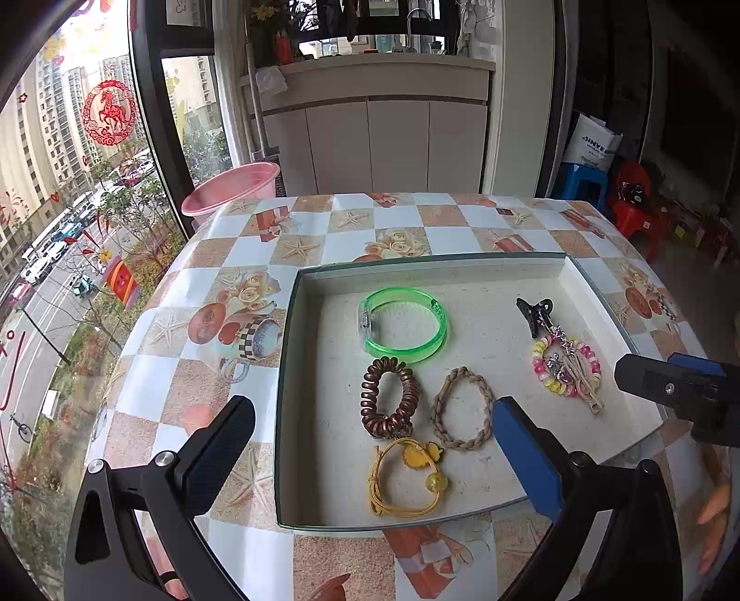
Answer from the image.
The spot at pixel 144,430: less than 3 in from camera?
No.
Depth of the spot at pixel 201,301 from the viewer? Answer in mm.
Around 269 mm.
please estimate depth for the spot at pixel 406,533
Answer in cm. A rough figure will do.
Around 14 cm.
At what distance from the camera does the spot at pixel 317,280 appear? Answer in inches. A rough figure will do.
Around 10 in.
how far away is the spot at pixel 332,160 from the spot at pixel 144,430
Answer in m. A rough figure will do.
Around 1.40 m.
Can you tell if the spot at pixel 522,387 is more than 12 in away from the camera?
No.
